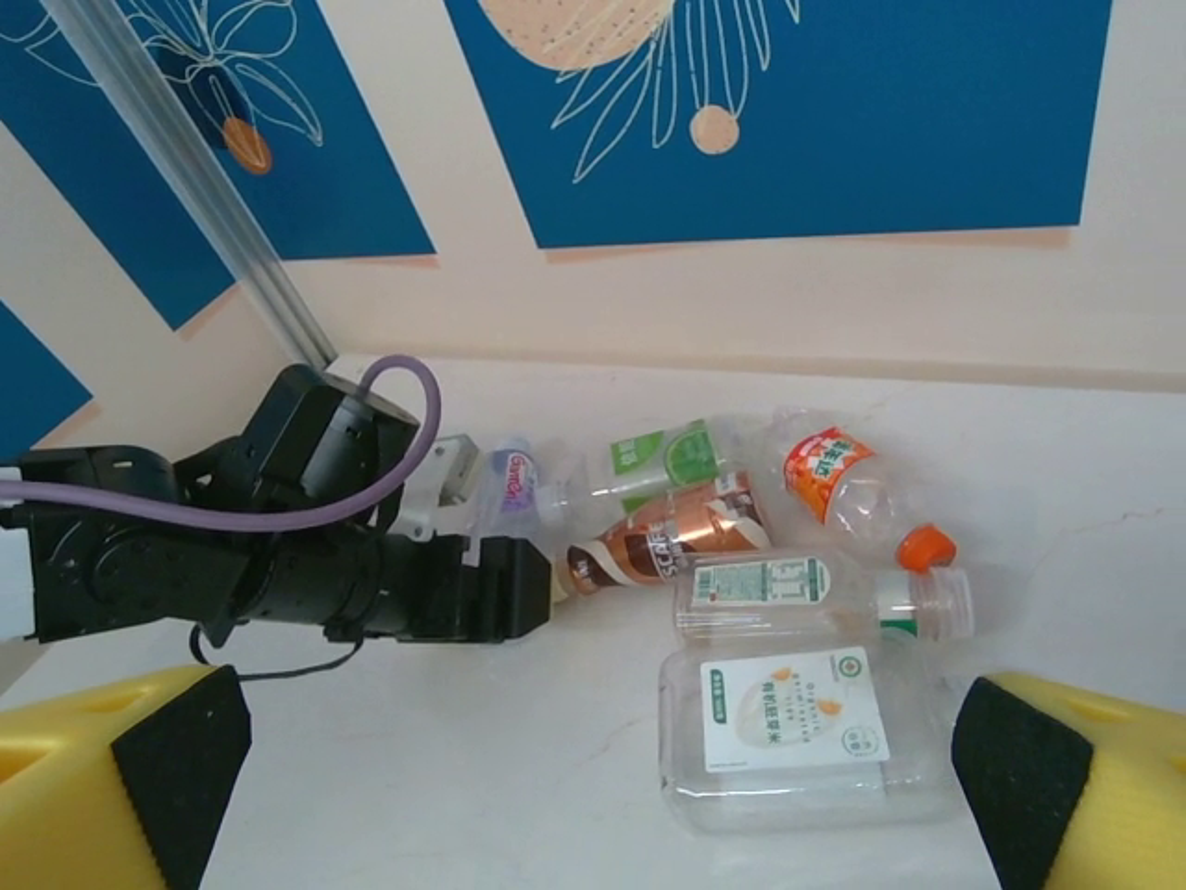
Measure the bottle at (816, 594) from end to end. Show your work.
Actual size ≈ 15.9 cm
Opposite edges: (677, 594), (970, 594)
Apparent size = 970 - 677 = 293 px
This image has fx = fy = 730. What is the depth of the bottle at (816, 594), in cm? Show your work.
Distance from the camera = focal length · actual size / apparent size = 730 · 15.9 / 293 = 39.6 cm
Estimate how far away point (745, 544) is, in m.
0.459
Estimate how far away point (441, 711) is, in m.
0.486
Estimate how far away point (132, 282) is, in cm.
75.0
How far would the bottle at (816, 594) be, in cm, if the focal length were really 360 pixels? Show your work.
Distance from the camera = focal length · actual size / apparent size = 360 · 15.9 / 293 = 19.5 cm
